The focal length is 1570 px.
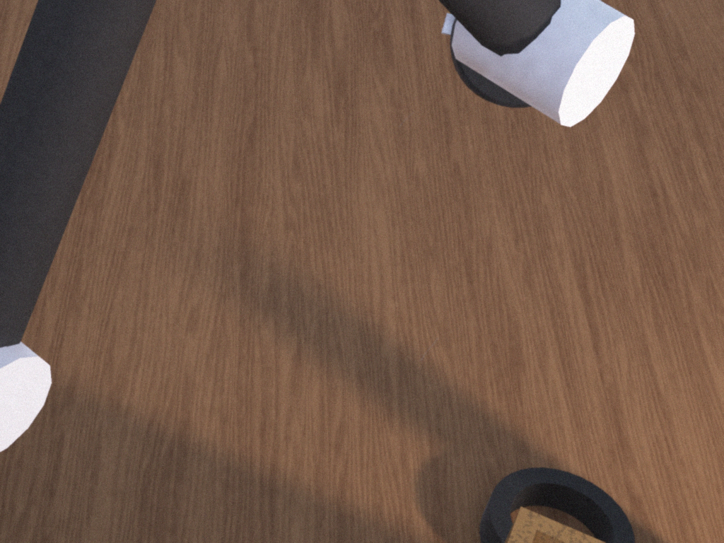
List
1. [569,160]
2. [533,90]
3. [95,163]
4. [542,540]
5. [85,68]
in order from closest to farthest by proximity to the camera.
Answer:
1. [85,68]
2. [533,90]
3. [542,540]
4. [95,163]
5. [569,160]

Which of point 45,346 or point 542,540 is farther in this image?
point 45,346

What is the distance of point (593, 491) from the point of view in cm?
112.9

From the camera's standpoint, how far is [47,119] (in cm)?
74.4

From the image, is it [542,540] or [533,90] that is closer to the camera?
[533,90]

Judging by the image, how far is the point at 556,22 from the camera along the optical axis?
2.692ft

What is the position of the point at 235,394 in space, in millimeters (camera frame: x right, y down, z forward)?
(-93, 91, 1151)

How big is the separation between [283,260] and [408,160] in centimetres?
21.6

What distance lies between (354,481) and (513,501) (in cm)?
11.4

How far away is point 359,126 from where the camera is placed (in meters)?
1.474

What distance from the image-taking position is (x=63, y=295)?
1.189 metres

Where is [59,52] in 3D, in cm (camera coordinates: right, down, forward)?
(-14.2, -10.2, 73.2)

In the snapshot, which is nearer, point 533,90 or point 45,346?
point 533,90

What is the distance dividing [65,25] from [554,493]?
562 mm

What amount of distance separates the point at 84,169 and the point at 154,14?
799 mm

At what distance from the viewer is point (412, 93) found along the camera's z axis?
1545 mm

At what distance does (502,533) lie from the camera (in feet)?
3.523

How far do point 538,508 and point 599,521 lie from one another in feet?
0.147

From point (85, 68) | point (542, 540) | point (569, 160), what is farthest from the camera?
point (569, 160)

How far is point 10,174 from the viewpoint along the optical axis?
2.485 feet

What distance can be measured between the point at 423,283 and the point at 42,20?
624mm

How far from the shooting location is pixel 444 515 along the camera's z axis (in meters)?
1.107

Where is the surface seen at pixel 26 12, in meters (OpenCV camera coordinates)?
(-0.318, -0.246, 1.487)
